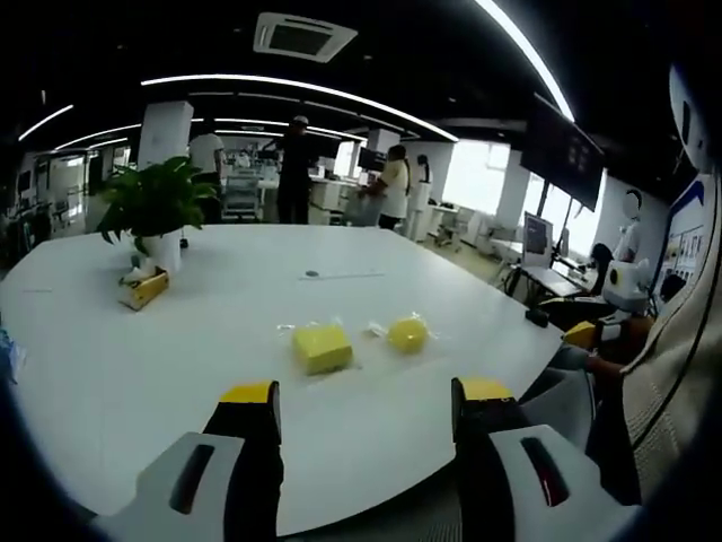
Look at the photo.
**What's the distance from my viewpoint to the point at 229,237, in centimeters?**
Looking through the camera, the point at 229,237 is about 87.8 centimeters away.

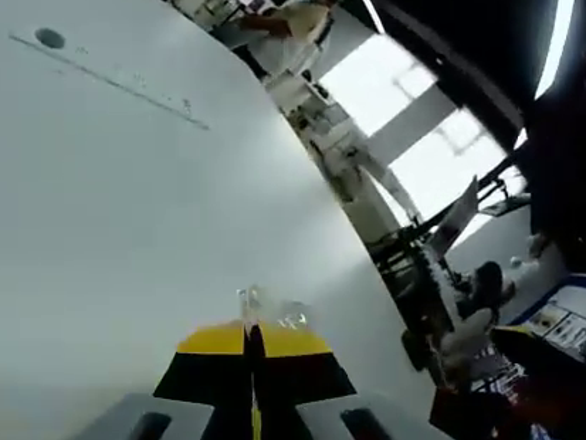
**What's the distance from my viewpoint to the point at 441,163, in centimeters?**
Looking through the camera, the point at 441,163 is about 441.7 centimeters away.

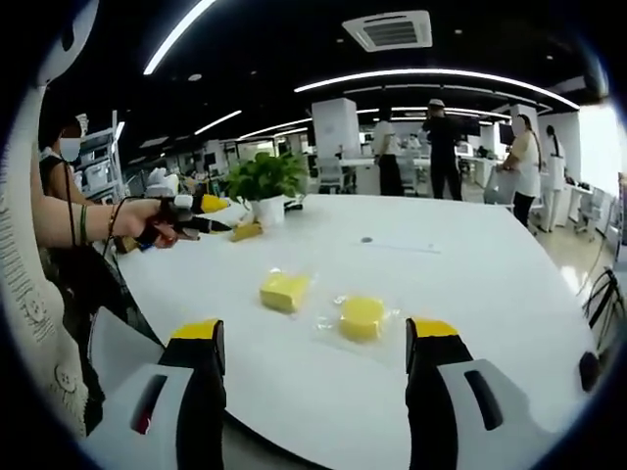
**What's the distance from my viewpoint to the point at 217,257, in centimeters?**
Looking through the camera, the point at 217,257 is about 68.2 centimeters away.

